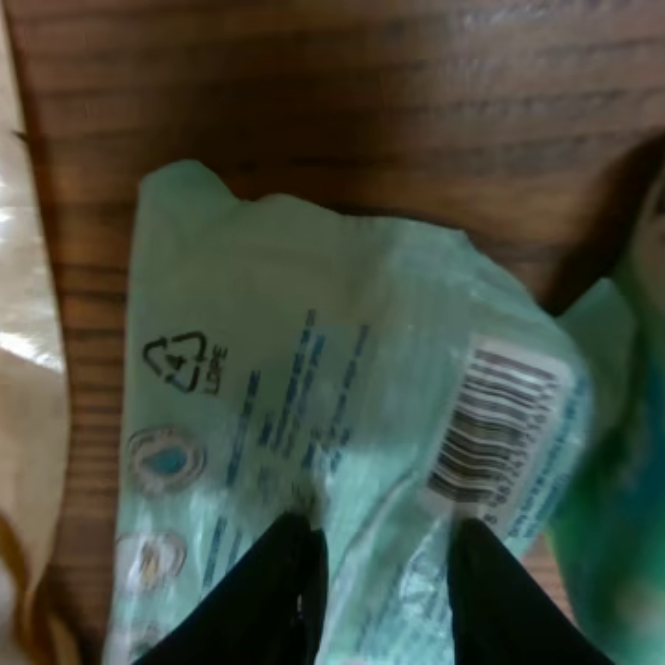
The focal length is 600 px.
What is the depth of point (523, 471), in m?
0.092
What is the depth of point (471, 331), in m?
0.088
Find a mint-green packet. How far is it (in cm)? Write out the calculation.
Pixel: (355, 377)
Opposite edges: (125, 412), (582, 441)
Span in pixels = √((582 − 125)² + (441 − 412)²) = 458 px
True span ≈ 7.1 cm
Distance from the camera = focal length × true span ÷ span in pixels = 600 × 7.1 ÷ 458 = 9.3 cm
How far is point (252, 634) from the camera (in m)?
0.061
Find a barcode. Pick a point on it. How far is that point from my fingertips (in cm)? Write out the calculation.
Where the fingertips would meet: pixel (374, 545), depth ≈ 9.5 cm
Barcode: pixel (516, 381), depth ≈ 8.8 cm
Ahead = object depth − fingertip depth = 8.8 − 9.5 = -0.7 cm
Right of the fingertips ≈ 2.1 cm
Down from the fingertips ≈ -2.7 cm
Straight-line distance = √(ahead² + right² + down²) = √((-0.7)² + 2.1² + (-2.7)²) = 3.5 cm
